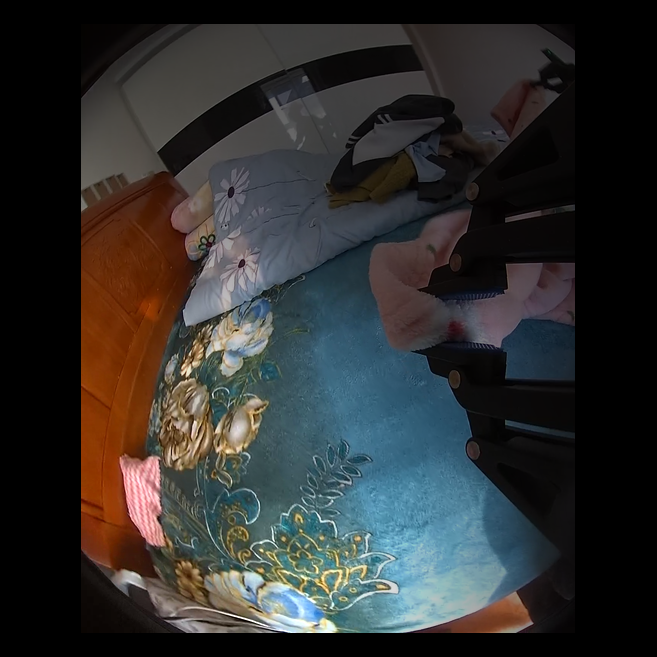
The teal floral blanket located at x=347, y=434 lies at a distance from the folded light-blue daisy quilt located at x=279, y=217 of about 632mm.
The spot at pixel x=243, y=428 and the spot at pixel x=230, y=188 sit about 869mm from each other.
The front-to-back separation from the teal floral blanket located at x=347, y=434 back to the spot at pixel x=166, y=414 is 140mm.
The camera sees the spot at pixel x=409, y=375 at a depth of 278mm.
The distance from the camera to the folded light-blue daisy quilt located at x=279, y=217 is 640mm.
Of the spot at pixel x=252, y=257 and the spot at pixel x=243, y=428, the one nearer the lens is the spot at pixel x=243, y=428.
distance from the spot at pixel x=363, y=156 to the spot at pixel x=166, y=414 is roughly 784mm
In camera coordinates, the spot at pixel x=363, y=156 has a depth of 464mm.
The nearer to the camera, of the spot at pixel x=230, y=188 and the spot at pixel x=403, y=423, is the spot at pixel x=403, y=423.
